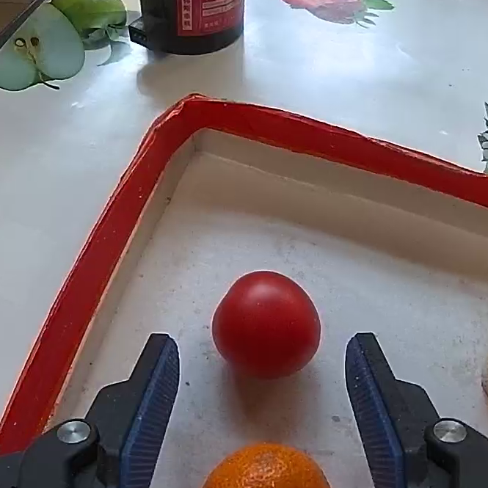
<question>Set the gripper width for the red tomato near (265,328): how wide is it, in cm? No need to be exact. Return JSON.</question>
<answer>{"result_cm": 3}</answer>
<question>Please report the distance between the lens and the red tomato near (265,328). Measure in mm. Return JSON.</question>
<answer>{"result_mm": 124}</answer>
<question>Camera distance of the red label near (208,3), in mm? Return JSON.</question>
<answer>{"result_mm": 200}</answer>
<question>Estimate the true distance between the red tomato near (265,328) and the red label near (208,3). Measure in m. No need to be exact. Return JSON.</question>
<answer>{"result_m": 0.16}</answer>
